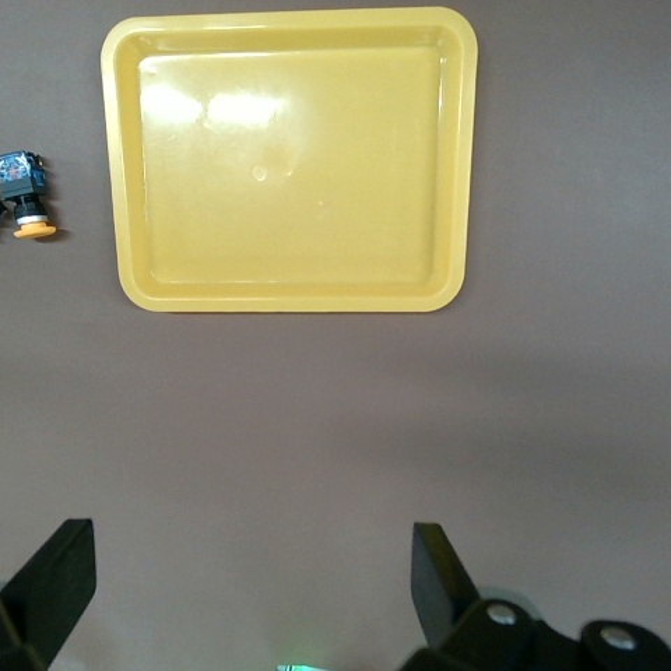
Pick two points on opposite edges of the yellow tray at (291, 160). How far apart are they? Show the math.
Real size ≈ 33.6 cm
Opposite edges: (109, 160), (471, 160)
Size in pixels = 471 - 109 = 362 px
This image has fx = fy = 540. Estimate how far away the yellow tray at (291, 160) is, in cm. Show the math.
Distance from the camera = focal length · real size / size in pixels = 540 · 33.6 / 362 = 50.1 cm
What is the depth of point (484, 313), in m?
0.544
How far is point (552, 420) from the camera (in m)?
0.564
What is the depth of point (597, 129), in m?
0.497
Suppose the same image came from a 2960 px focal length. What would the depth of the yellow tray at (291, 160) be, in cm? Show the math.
Distance from the camera = focal length · real size / size in pixels = 2960 · 33.6 / 362 = 274.7 cm
